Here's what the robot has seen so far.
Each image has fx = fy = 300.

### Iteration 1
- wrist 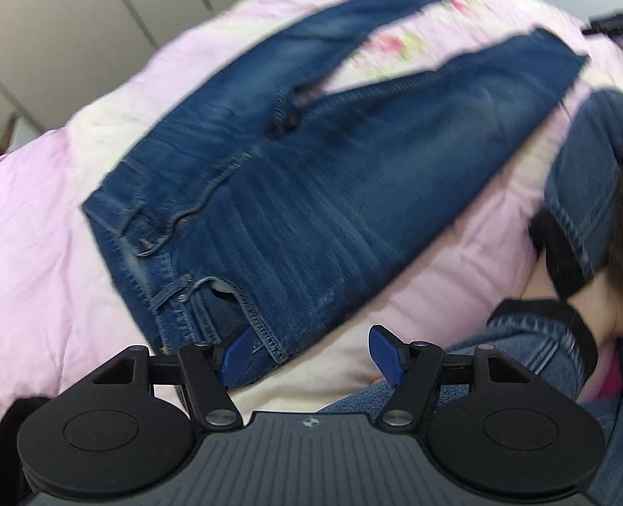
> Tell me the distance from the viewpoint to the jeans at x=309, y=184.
335mm
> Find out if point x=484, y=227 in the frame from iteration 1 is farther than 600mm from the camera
no

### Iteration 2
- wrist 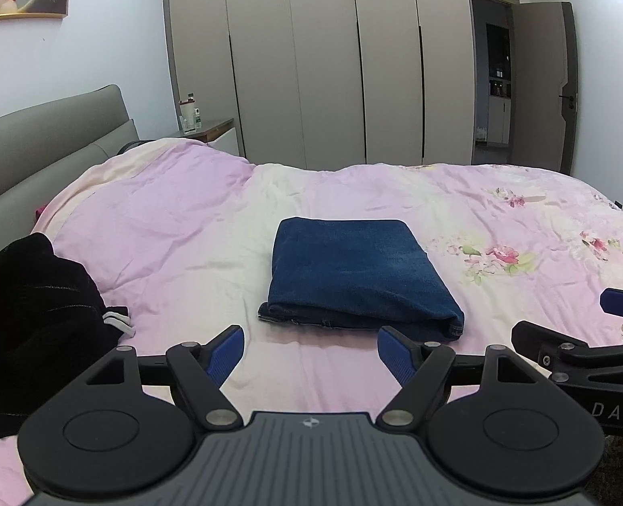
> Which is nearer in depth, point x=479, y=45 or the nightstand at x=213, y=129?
the nightstand at x=213, y=129
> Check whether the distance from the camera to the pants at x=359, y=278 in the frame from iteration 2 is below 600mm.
yes
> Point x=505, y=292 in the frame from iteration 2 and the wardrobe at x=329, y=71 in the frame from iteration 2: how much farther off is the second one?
1238mm
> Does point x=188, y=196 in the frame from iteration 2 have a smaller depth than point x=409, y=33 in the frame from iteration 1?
no
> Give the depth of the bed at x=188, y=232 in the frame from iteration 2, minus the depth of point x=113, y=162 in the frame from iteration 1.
167mm
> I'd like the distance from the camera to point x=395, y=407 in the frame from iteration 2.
64mm
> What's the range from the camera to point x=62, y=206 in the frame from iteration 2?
538mm
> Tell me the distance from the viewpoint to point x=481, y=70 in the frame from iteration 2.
3340mm
